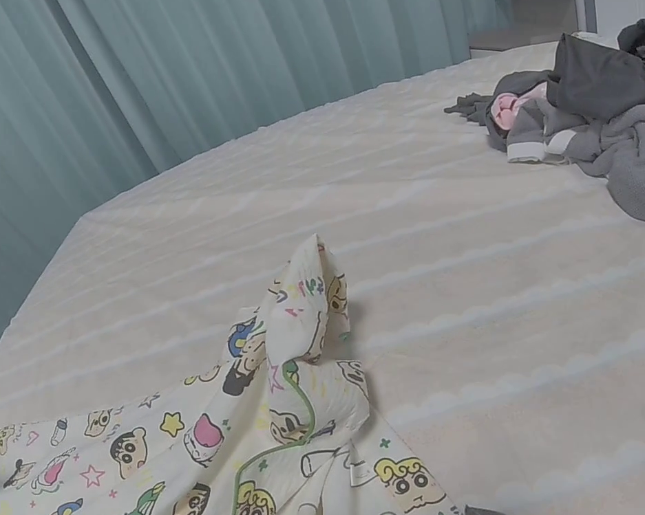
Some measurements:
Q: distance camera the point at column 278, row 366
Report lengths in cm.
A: Approximately 20.7 centimetres.
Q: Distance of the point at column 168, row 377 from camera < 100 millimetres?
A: nope
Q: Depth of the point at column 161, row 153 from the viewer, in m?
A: Looks like 1.350 metres.
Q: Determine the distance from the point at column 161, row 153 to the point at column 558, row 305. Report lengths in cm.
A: About 143.3 centimetres, straight-line.
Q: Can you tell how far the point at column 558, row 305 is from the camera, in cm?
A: Roughly 28.0 centimetres from the viewpoint.
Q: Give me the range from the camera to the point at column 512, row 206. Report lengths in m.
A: Around 0.410 metres.
